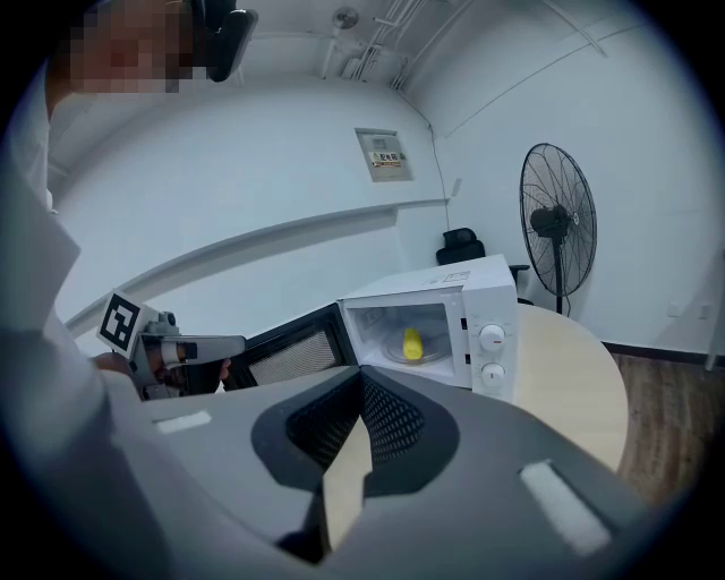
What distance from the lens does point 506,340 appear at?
0.699 feet

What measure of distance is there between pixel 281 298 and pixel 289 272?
0.195 m

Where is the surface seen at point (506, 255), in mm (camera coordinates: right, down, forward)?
(1251, -270, 1219)

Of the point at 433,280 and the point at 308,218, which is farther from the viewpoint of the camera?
the point at 308,218

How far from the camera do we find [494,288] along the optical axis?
0.212 meters

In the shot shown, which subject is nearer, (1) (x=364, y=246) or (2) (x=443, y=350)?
(2) (x=443, y=350)

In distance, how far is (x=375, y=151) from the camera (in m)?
1.267

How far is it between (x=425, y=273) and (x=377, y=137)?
1.537 meters

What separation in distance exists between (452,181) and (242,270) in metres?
1.986

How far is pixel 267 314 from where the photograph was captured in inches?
44.11

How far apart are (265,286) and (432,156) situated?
6.381 ft

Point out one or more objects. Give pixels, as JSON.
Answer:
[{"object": "standing fan", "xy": [556, 221]}]

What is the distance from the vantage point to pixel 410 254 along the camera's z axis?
4.727 feet

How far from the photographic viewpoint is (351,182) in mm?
1161

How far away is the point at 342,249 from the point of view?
4.280ft

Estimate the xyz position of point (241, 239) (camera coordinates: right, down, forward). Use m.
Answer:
(-0.828, -0.321, 1.009)

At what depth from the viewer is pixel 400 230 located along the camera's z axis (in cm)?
142.3
